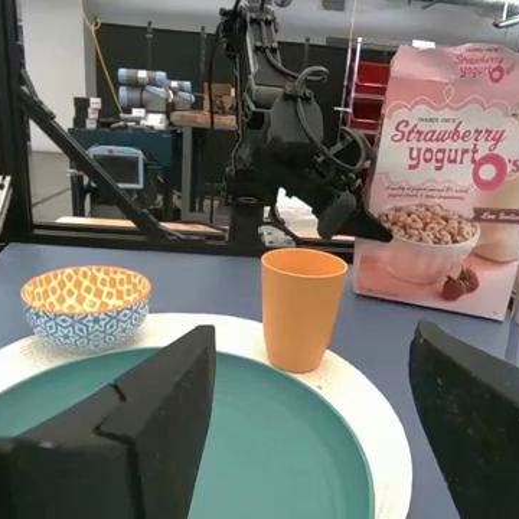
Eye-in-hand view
Out of the pink cereal box seen at (475, 94) and the orange cup seen at (286, 316), which is the smaller object in actual size?
Answer: orange cup
What horizontal direction, left or right, takes the orange cup seen at (286, 316) to the pink cereal box seen at (475, 94) in this picture?
Answer: right
To drag the pink cereal box seen at (475, 94) across to the orange cup seen at (286, 316), does it go up or down in the image?
Answer: down
